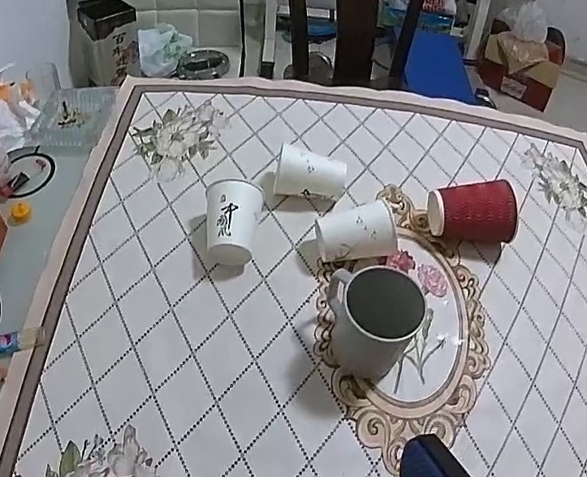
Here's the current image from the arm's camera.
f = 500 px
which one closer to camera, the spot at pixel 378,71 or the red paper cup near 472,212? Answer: The red paper cup near 472,212.
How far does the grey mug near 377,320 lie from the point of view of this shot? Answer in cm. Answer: 48.8 centimeters.
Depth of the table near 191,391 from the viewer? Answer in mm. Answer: 488 millimeters.
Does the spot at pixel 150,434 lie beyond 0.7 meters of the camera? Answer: No.
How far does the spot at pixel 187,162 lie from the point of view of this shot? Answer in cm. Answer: 70.0 centimeters.
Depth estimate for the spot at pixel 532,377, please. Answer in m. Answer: 0.533 meters.
